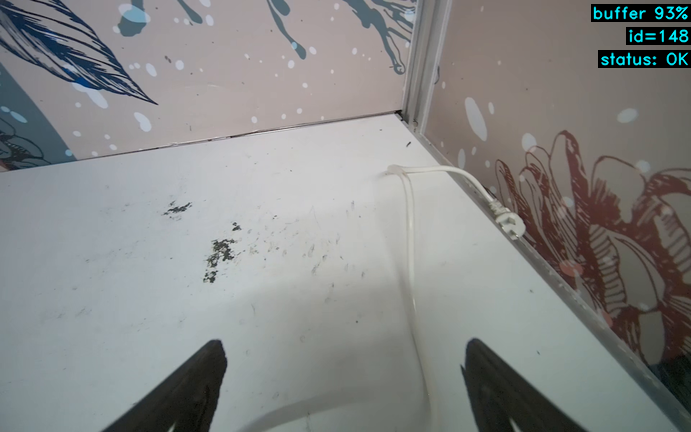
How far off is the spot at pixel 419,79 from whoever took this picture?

~42.4 centimetres.

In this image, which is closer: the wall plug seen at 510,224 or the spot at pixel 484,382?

The spot at pixel 484,382.

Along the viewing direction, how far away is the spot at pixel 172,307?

~20.2 centimetres.

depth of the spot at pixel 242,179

~31.4 centimetres.

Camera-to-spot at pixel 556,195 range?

~24.9 centimetres.

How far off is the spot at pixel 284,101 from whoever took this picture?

~41.5 centimetres.

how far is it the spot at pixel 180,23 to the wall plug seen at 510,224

~48.5 centimetres.

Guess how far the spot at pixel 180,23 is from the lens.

~32.1 centimetres.

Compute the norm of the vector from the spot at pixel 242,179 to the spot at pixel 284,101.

~17.3 centimetres.

